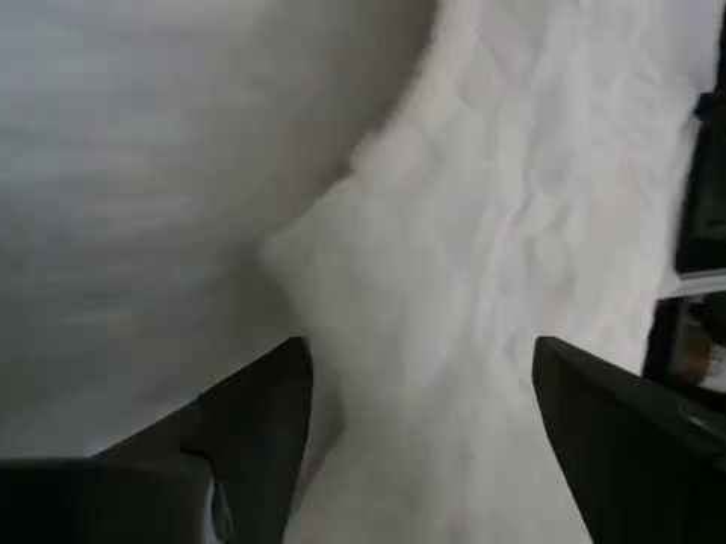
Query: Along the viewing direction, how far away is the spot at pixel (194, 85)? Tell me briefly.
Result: The distance from the camera to the spot at pixel (194, 85) is 9.5 cm.
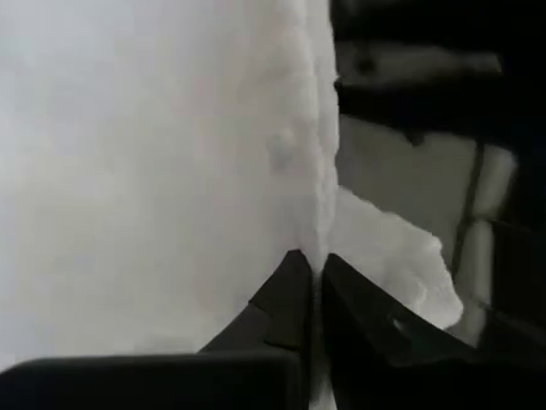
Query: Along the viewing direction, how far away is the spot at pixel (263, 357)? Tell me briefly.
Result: The distance from the camera to the spot at pixel (263, 357) is 3.6 cm.
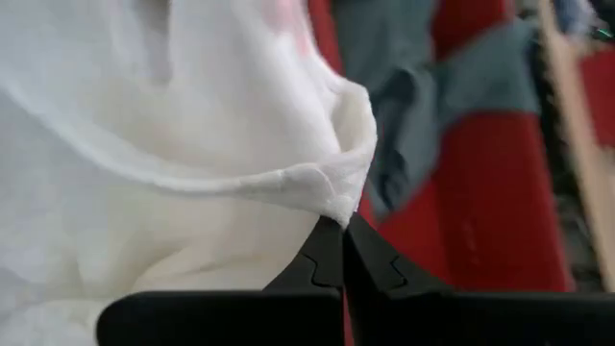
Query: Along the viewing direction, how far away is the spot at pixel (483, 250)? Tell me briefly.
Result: The distance from the camera to the spot at pixel (483, 250) is 57.4 cm.
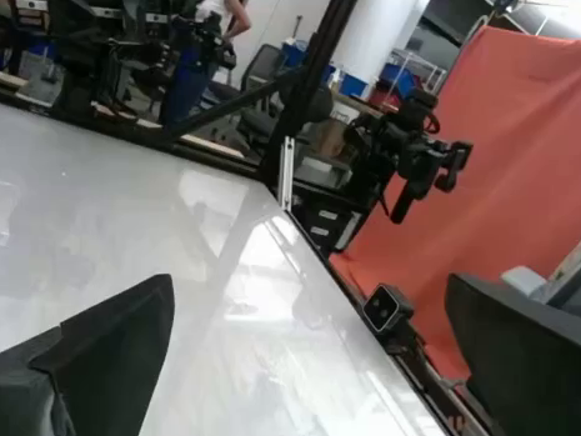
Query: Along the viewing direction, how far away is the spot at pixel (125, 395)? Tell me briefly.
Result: The distance from the camera to the spot at pixel (125, 395) is 7.8 cm.
